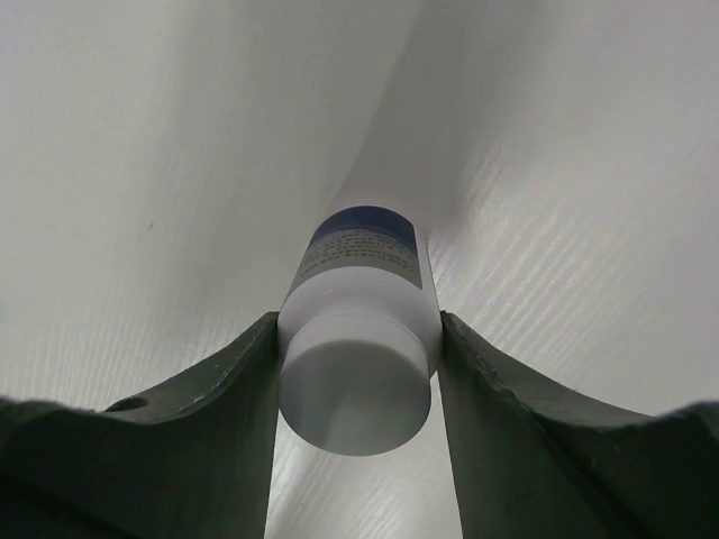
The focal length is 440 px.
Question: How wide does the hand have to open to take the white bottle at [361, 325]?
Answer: Somewhere near 46 mm.

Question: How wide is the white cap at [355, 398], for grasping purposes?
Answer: 37 mm or so.

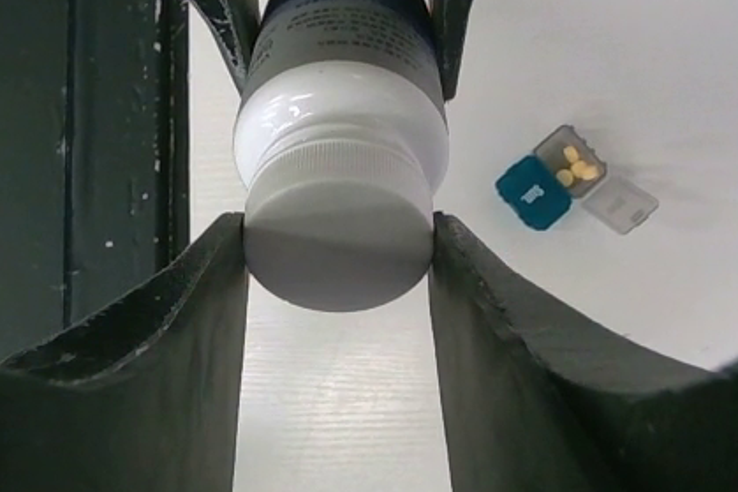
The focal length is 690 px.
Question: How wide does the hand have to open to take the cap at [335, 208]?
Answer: Somewhere near 37 mm.

